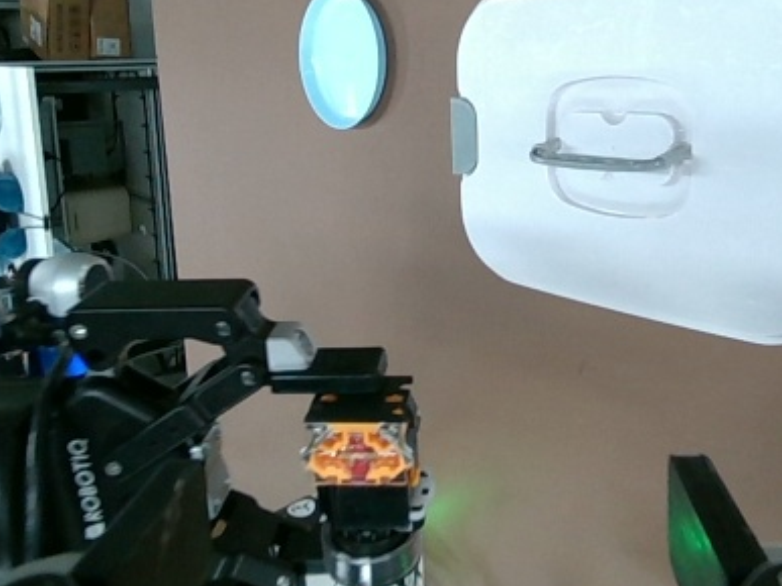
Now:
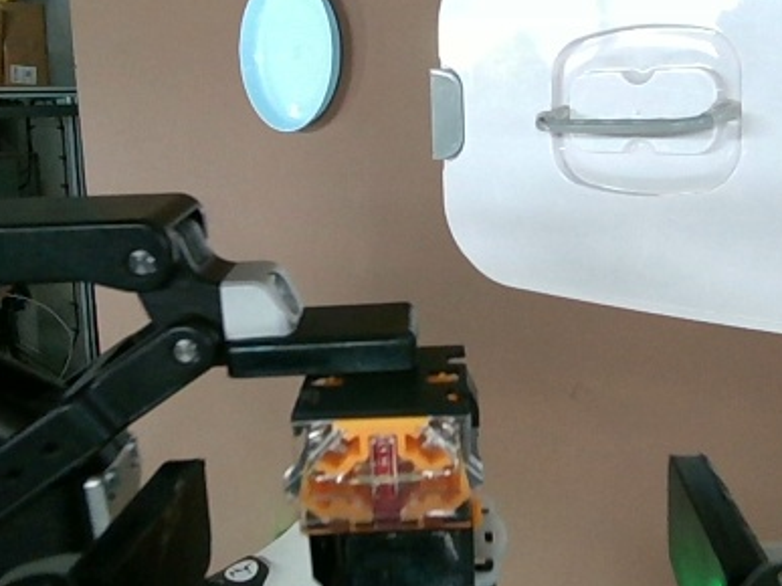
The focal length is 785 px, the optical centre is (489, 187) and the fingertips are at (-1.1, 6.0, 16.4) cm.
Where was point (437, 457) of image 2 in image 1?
[386, 445]
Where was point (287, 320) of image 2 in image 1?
[305, 360]
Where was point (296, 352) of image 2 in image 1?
[310, 380]
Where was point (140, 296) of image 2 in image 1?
[218, 342]
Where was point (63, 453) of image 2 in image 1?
[179, 433]
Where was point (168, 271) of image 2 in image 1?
[237, 333]
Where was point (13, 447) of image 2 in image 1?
[152, 429]
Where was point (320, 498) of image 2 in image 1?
[321, 464]
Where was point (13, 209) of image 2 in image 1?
[150, 292]
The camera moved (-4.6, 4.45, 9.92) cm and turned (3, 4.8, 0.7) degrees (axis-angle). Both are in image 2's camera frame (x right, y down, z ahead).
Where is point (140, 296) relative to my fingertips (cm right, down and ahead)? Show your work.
Match in image 1: (218, 342)
Lens distortion: small
Without the rotation = (218, 342) rotated by (-3, -4.8, -0.7) degrees = (140, 395)
Shift in y = 395 - 296 = 99 px
Pixels from centre = 395 - 187 = 208 px
Depth = (focal length * move down - pixels from centre * move ahead) / shift = (785 * 4.45 - 208 * 9.92) / 99 = (3493.25 - 2063.36) / 99 = 1429.89 / 99 = 14.4 cm
Right of the camera = (x - centre x) * depth / focal length = (140 - 489) * 14.4 / 785 = -6.4 cm
Down from the camera = (y - centre y) * depth / focal length = (296 - 187) * 14.4 / 785 = 2.0 cm
From the fingertips = (right, down, depth) - fingertips = (-6.4, 2.0, 14.4) - (-1.1, 6.0, 16.4) = (-5.3, -4.0, -2.0) cm
If I closed now, would that point be between the fingertips? no
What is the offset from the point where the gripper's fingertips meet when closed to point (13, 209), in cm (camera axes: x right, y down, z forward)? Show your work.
Match in image 1: (150, 292)
Lens distortion: small
Without the rotation = (150, 292) rotated by (-3, -4.8, -0.7) degrees = (67, 344)
Shift in y = 344 - 209 = 135 px
Pixels from centre = 344 - 187 = 157 px
Depth = (focal length * move down - pixels from centre * move ahead) / shift = (785 * 4.45 - 157 * 9.92) / 135 = (3493.25 - 1557.44) / 135 = 1935.81 / 135 = 14.3 cm
Right of the camera = (x - centre x) * depth / focal length = (13 - 489) * 14.3 / 785 = -8.7 cm
Down from the camera = (y - centre y) * depth / focal length = (209 - 187) * 14.3 / 785 = 0.4 cm
From the fingertips = (right, down, depth) - fingertips = (-8.7, 0.4, 14.3) - (-1.1, 6.0, 16.4) = (-7.6, -5.6, -2.1) cm
If I closed now, would that point be between the fingertips? no
